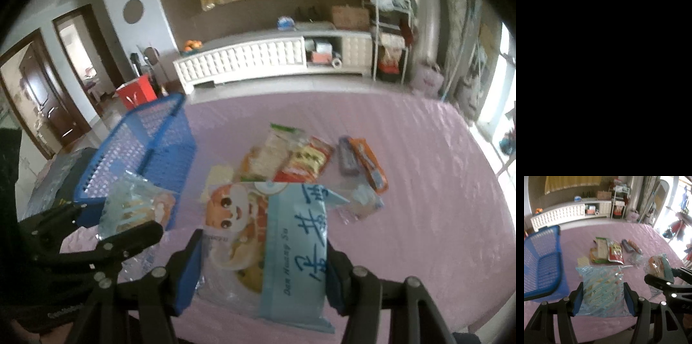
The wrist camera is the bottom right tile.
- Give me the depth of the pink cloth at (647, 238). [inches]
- Roughly 19.0 inches.
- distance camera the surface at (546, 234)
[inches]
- I'd estimate 9.1 inches.
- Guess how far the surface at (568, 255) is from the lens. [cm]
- 30.7 centimetres or so.
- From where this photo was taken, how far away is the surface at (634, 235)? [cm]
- I'd say 47.0 centimetres.
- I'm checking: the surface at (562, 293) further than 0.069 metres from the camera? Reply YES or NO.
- YES
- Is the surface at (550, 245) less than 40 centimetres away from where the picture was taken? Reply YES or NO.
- YES
